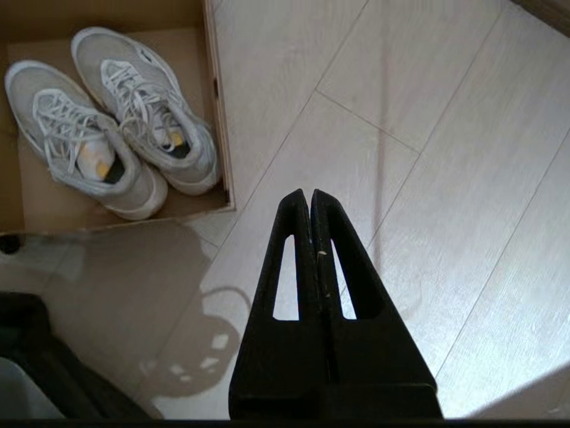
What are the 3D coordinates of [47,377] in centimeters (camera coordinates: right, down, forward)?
(-22.8, 15.7, 36.0)

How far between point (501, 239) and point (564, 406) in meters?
0.292

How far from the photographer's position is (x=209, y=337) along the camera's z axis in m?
0.596

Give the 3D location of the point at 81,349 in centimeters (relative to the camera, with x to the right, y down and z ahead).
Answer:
(-31.6, 21.0, 58.1)

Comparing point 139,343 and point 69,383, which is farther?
point 139,343

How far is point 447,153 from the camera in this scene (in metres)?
0.622

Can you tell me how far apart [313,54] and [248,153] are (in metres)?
0.190

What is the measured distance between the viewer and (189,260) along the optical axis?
1.963 ft

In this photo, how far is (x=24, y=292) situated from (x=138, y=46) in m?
0.414

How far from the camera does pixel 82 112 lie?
0.521 m

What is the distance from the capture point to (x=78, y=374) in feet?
1.335

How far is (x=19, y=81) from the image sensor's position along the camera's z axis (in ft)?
1.750

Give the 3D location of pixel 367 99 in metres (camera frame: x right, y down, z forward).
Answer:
(0.132, -0.183, 0.616)

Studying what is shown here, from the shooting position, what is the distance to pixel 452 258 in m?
0.621

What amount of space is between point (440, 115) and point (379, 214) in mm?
189

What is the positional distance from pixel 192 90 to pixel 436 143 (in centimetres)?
39.8

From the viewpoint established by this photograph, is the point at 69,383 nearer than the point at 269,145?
Yes

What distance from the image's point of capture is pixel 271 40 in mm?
609

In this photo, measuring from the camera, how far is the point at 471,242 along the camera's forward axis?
62.3 cm

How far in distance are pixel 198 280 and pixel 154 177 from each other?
17.4 centimetres
